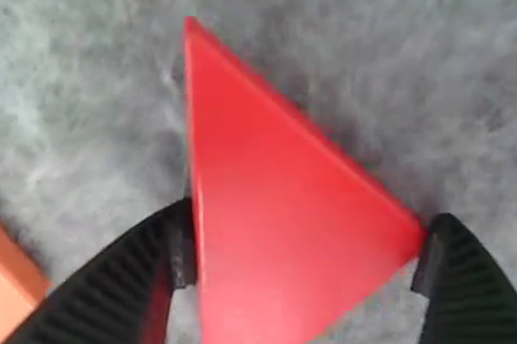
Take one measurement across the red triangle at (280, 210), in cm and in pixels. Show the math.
Physical size: about 4.1 cm
Endpoints: (195, 216), (399, 203)
Size in the image = sqrt((399 - 195)^2 + (216 - 203)^2) = 204 px
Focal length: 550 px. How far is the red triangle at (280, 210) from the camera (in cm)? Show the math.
Distance = focal length * physical size / size in the image = 550 * 4.1 / 204 = 11.1 cm
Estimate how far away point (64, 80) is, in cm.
10.4
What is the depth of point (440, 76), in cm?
10.2
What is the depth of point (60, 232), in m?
0.12
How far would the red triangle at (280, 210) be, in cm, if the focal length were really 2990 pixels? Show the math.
Distance = focal length * physical size / size in the image = 2990 * 4.1 / 204 = 60.1 cm
